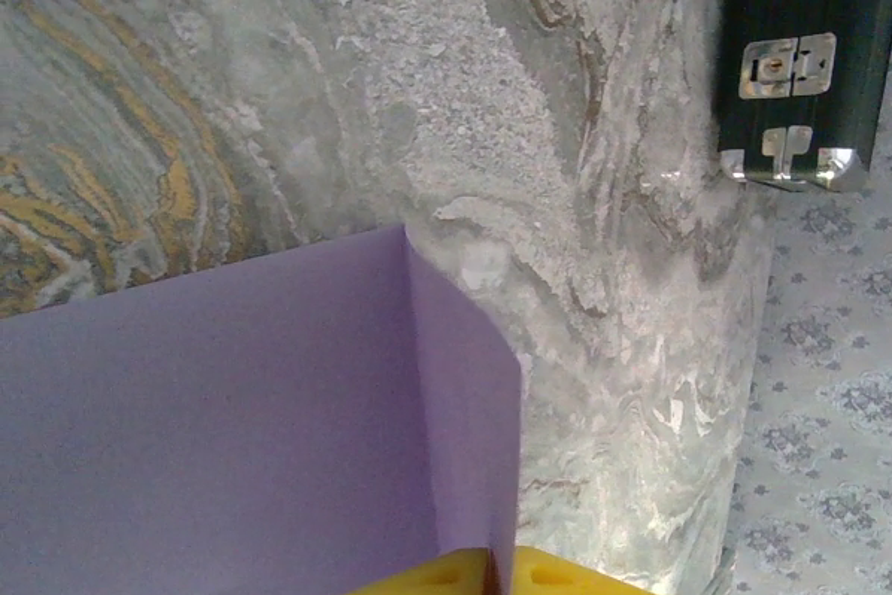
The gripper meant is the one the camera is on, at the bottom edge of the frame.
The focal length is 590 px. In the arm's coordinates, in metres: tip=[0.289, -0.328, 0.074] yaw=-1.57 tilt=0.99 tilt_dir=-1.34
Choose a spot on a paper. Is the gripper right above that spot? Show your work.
Paper: at (243, 440)
Where the gripper would land: (293, 495)
Gap right in the picture ≈ -0.009 m
Gap up in the picture ≈ 0.015 m
Picture right, in the arm's axes = (cos(yaw), sin(yaw)) = (cos(-1.57), sin(-1.57)) = (0.001, -1.000)
Picture up, in the arm's axes = (-sin(yaw), cos(yaw)) = (1.000, 0.001)
Move = gap right · picture right + gap up · picture up = -0.009 · (0.001, -1.000) + 0.015 · (1.000, 0.001) = (0.015, 0.009) m
New position = tip + move = (0.289, -0.328) + (0.015, 0.009) = (0.304, -0.319) m
Length of the move = √(0.015² + 0.009²) = 0.017 m
Lined up (within 0.02 m)? 0.017 < 0.02, so yes
